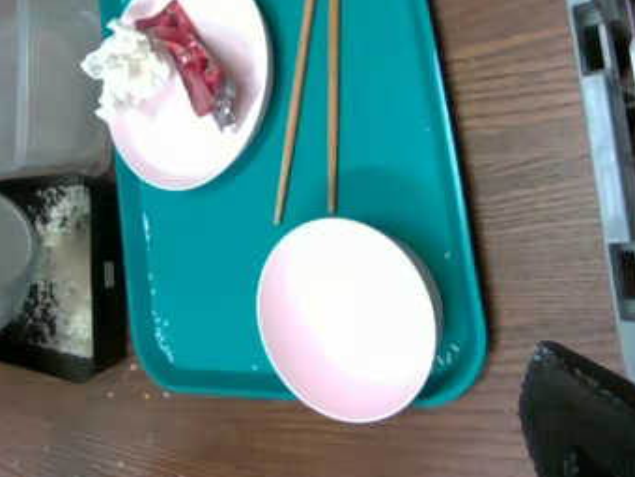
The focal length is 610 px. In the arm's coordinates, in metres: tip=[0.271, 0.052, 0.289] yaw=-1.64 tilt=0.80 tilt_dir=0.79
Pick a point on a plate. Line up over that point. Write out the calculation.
Plate: at (174, 150)
Going straight down, the gripper lands at: (570, 241)
Gap right in the picture ≈ -0.296 m
Gap up in the picture ≈ 0.060 m
Picture right, in the arm's axes = (cos(yaw), sin(yaw)) = (cos(-1.64), sin(-1.64)) = (-0.069, -0.998)
Picture up, in the arm's axes = (-sin(yaw), cos(yaw)) = (0.998, -0.069)
Move = gap right × picture right + gap up × picture up = -0.296 × (-0.069, -0.998) + 0.060 × (0.998, -0.069) = (0.080, 0.291) m
New position = tip + move = (0.271, 0.052) + (0.080, 0.291) = (0.351, 0.343) m
Distance to move = √(0.080² + 0.291²) = 0.302 m
Lined up before moving (within 0.02 m)? 0.302 ≥ 0.02, so no
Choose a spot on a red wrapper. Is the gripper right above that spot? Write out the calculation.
Red wrapper: at (170, 28)
Going straight down, the gripper lands at: (570, 241)
Gap right in the picture ≈ -0.288 m
Gap up in the picture ≈ 0.159 m
Picture right, in the arm's axes = (cos(yaw), sin(yaw)) = (cos(-1.64), sin(-1.64)) = (-0.069, -0.998)
Picture up, in the arm's axes = (-sin(yaw), cos(yaw)) = (0.998, -0.069)
Move = gap right × picture right + gap up × picture up = -0.288 × (-0.069, -0.998) + 0.159 × (0.998, -0.069) = (0.179, 0.276) m
New position = tip + move = (0.271, 0.052) + (0.179, 0.276) = (0.450, 0.328) m
Distance to move = √(0.179² + 0.276²) = 0.329 m
Lined up (within 0.02 m)? 0.329 ≥ 0.02, so no
